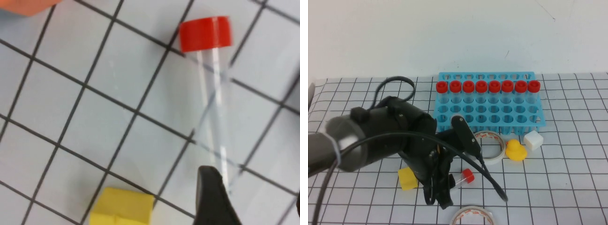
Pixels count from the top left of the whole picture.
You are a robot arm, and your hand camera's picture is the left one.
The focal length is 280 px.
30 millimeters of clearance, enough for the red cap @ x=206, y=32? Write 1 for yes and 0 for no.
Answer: 1
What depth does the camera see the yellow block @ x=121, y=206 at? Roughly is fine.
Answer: It's roughly 186 millimeters from the lens.
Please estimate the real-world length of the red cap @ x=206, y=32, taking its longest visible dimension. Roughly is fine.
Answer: Looks like 31 millimeters.
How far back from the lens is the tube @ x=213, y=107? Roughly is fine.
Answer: It's about 187 millimeters away.
